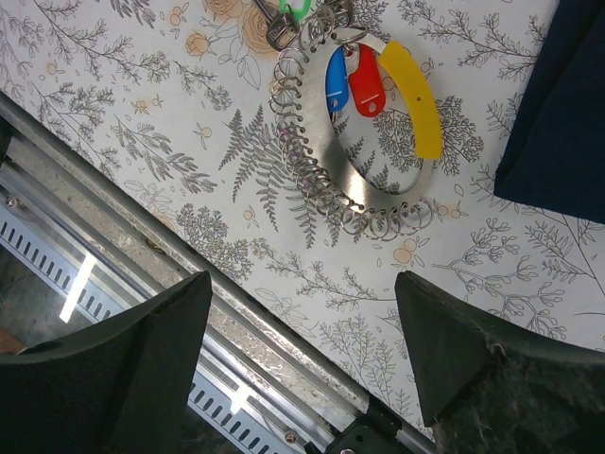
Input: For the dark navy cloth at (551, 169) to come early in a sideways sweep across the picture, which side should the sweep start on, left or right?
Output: right
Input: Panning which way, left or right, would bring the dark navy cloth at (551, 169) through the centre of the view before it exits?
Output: right
